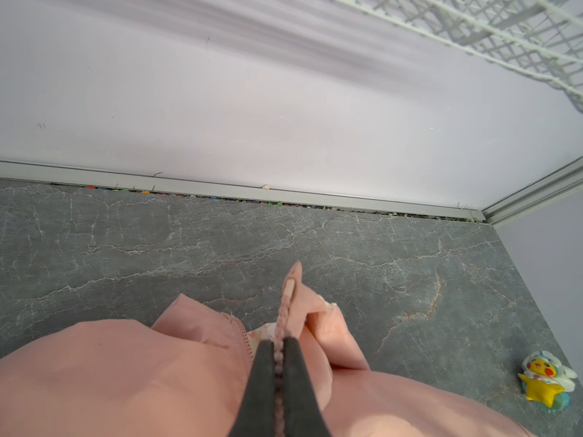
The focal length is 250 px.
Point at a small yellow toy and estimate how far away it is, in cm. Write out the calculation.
Position in the image: (546, 377)
Opposite edges: (535, 400), (559, 360)
Span in pixels = √((559 − 535)² + (400 − 360)²) = 47 px
True span ≈ 6.1 cm
Distance = focal length × true span ÷ span in pixels = 250 × 6.1 ÷ 47 = 32.4 cm
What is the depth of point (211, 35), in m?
0.207
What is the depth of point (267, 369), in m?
0.071
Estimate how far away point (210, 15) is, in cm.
19.4
